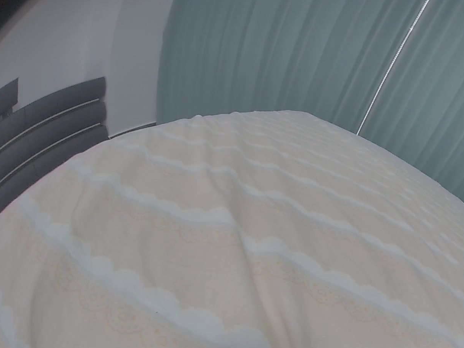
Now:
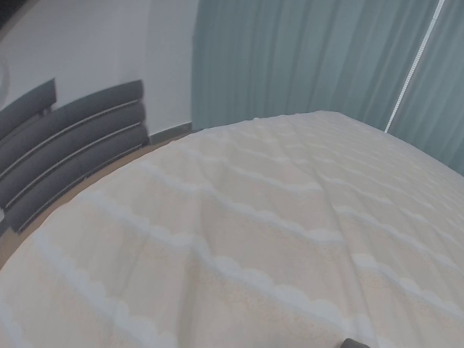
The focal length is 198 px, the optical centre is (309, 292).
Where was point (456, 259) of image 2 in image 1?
[444, 309]
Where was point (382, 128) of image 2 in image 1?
[354, 131]
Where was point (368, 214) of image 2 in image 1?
[308, 252]
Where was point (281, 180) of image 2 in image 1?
[176, 202]
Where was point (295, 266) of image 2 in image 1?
out of view
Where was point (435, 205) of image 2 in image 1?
[413, 223]
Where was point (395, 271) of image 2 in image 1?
out of view
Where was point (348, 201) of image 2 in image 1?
[279, 230]
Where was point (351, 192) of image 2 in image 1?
[287, 213]
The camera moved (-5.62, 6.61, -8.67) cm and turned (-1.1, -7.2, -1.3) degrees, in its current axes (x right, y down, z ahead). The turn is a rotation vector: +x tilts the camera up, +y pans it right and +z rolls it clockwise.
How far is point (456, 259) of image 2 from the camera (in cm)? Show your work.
In image 1: (444, 309)
Lens distortion: too large to triangulate
Estimated depth ≈ 24.6 cm
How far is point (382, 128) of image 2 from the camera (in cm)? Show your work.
In image 1: (354, 131)
Lens distortion: too large to triangulate
Estimated depth ≈ 105.0 cm
